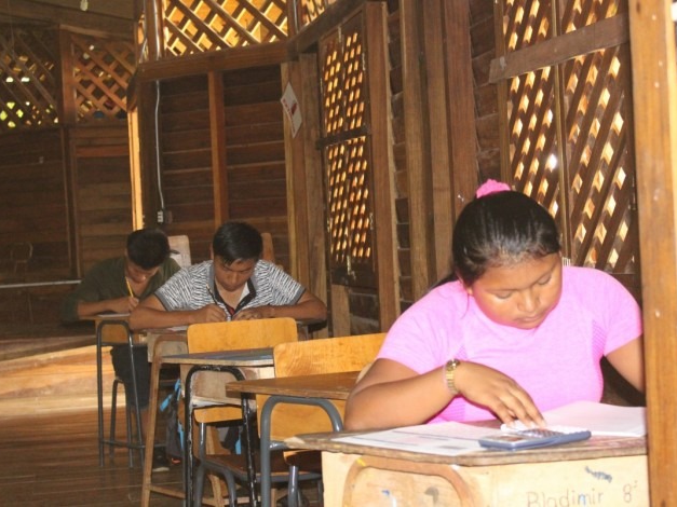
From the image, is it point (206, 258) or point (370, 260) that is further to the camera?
point (206, 258)

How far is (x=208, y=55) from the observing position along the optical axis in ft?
24.9

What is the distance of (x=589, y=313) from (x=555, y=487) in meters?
0.67

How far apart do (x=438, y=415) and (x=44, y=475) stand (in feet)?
12.1

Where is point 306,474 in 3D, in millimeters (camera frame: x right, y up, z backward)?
(-85, -577, -3189)

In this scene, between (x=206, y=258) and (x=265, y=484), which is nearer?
(x=265, y=484)

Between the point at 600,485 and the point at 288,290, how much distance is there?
3576mm

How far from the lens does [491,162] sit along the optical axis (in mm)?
4048

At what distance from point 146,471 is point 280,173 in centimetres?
349

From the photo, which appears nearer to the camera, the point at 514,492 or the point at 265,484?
the point at 514,492

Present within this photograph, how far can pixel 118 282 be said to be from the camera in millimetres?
5942

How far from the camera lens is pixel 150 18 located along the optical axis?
805cm

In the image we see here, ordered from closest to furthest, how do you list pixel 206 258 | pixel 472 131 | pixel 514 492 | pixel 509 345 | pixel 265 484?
pixel 514 492
pixel 509 345
pixel 265 484
pixel 472 131
pixel 206 258

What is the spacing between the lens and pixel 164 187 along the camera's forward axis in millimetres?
8106

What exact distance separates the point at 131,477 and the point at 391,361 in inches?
140

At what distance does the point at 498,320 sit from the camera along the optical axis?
2.04m

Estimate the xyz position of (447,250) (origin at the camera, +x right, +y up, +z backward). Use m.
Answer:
(0.39, 0.01, -4.40)

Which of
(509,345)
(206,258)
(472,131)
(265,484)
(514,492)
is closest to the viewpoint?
(514,492)

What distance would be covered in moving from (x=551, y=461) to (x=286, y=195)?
6.00m

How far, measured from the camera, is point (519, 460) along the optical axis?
1440 millimetres

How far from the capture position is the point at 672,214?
130cm

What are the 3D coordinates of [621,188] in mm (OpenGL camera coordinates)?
(731, 169, -3160)

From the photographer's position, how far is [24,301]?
13107 mm
